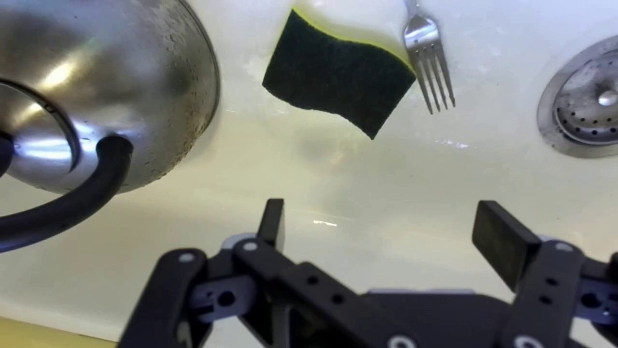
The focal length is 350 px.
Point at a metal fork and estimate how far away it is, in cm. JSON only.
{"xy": [421, 34], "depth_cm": 28.6}
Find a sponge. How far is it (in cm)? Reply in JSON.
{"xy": [333, 75], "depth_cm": 30.8}
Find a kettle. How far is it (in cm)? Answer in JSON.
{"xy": [110, 71], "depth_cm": 23.6}
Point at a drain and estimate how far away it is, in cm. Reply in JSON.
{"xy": [578, 107], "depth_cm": 31.8}
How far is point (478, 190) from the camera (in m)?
0.362
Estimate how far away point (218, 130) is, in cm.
37.3
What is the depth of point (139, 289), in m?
0.363
